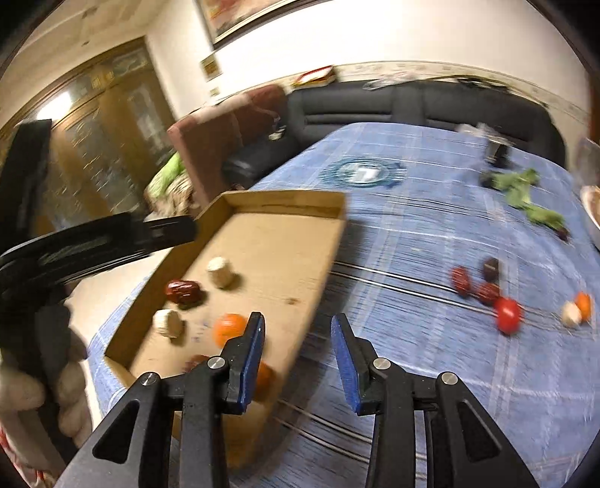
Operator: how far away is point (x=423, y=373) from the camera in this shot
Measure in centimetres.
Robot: It's about 14.4 centimetres away.
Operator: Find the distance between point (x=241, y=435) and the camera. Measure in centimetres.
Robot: Approximately 13.4 centimetres.
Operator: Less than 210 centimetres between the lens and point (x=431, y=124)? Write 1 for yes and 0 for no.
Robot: 1
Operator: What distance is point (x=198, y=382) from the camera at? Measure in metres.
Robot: The camera is 0.061 metres from point (x=198, y=382).
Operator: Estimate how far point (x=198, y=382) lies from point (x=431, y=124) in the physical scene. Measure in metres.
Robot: Around 1.378 metres, point to point.
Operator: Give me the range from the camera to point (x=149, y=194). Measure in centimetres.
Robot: Around 214.2 centimetres.
